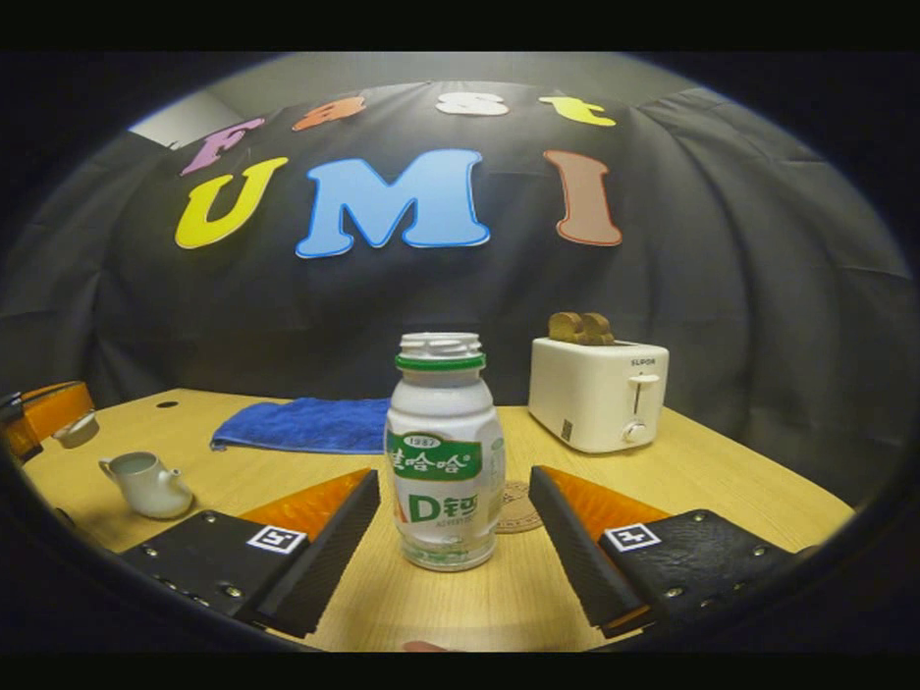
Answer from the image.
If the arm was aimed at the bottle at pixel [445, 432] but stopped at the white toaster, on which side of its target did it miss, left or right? right
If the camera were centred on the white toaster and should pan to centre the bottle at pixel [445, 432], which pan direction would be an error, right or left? right
